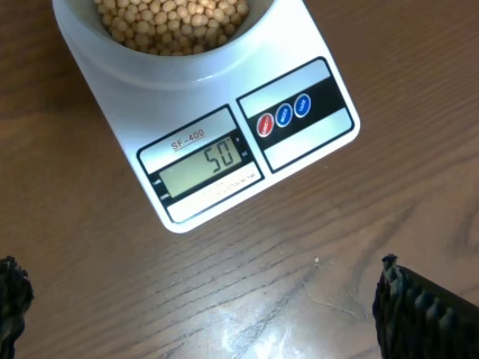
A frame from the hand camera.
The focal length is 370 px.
(1) How far forward along the gripper's axis does the scale seen at (305,34) sit relative to the gripper's fingertips?
Options: 18.4 centimeters | 26.0 centimeters
Solution: 18.4 centimeters
(2) what's the in-plane offset to the scale seen at (305,34) from the tool tip's line
Options: left by 6.8 centimeters and down by 3.9 centimeters | left by 6.8 centimeters and up by 3.9 centimeters | right by 6.8 centimeters and down by 3.9 centimeters | right by 6.8 centimeters and up by 3.9 centimeters
Solution: right by 6.8 centimeters and up by 3.9 centimeters
(3) Give the straight-line distance between the display seen at (209,159) and the tool tip.
Options: 46.6 centimeters | 26.0 centimeters | 8.1 centimeters | 14.6 centimeters
Solution: 14.6 centimeters
